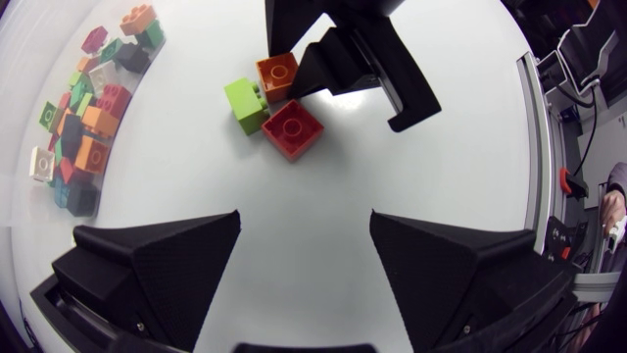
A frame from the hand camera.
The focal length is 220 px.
A gripper closing on the green brick @ 249,106 needs an opening of about 2 cm.
